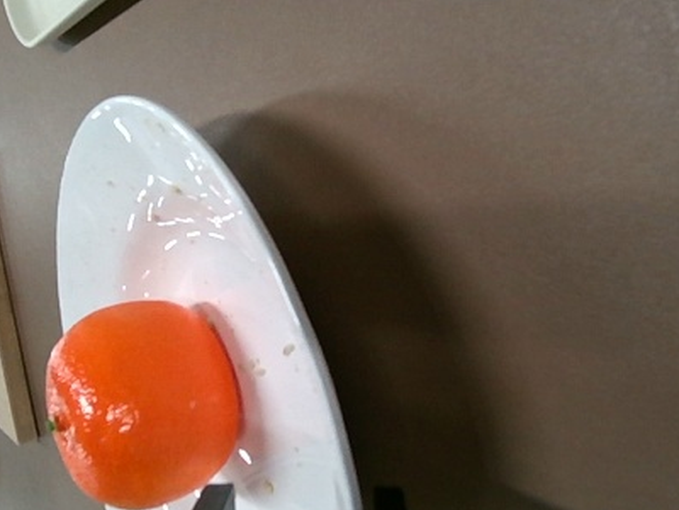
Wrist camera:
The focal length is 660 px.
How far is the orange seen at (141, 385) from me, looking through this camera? 19 cm.
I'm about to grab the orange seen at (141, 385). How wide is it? 5 cm.
